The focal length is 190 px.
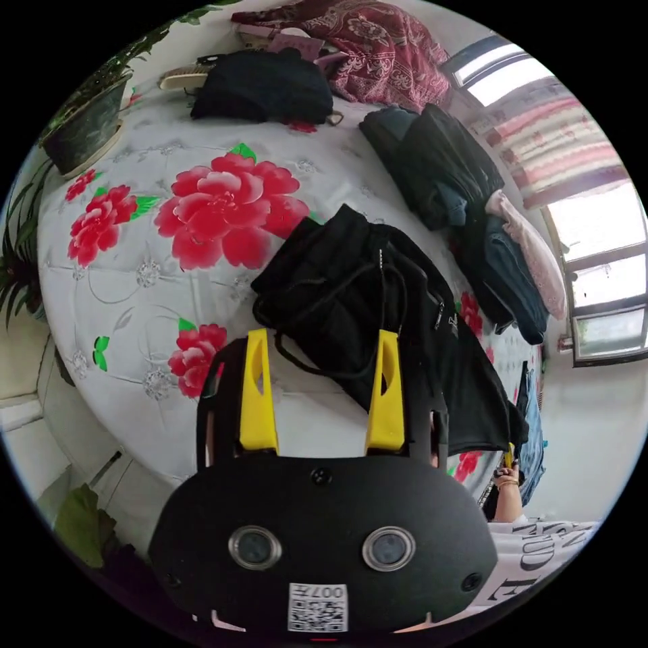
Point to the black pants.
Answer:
(378, 317)

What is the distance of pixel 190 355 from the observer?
150 mm

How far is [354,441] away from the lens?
8.43 inches

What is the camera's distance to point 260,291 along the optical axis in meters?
0.179

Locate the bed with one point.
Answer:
[135,283]

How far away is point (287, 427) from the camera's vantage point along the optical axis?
18.1cm

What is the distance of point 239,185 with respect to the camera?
182 mm

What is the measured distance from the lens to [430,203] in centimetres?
27.4

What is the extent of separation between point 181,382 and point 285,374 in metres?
0.104

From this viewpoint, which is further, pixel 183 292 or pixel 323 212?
pixel 323 212

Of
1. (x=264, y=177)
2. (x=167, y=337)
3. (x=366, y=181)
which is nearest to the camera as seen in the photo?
(x=167, y=337)

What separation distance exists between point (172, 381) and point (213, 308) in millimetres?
81

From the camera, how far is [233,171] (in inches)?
7.05

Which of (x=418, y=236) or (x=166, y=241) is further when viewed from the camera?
(x=418, y=236)

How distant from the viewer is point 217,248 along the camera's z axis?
16.9cm

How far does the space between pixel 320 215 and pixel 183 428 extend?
28.7 cm

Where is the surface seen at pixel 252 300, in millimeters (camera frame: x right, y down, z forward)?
(-74, -29, 181)

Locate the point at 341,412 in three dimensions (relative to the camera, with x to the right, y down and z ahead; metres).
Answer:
(0.018, 0.098, 0.211)

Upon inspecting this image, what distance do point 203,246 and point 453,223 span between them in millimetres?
419
